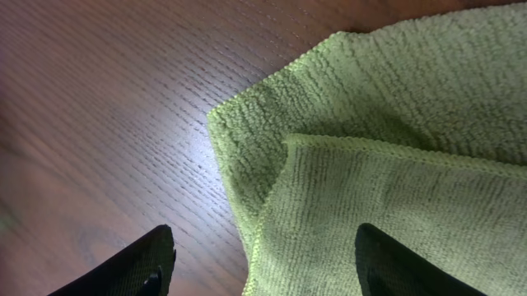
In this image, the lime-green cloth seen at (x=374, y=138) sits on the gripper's right.
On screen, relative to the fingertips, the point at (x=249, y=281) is lower.
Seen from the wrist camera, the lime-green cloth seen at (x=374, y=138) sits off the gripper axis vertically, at 0.027 m up.
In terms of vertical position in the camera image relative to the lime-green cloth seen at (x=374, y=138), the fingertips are further down.
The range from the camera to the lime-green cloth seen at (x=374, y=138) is 0.113 m.
